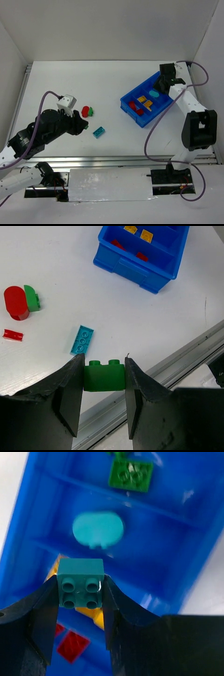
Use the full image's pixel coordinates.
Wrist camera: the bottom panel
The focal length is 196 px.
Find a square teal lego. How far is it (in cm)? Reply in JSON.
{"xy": [80, 582], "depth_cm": 13.0}
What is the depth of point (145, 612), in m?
0.080
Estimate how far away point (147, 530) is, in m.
0.253
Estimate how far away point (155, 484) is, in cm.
24.3
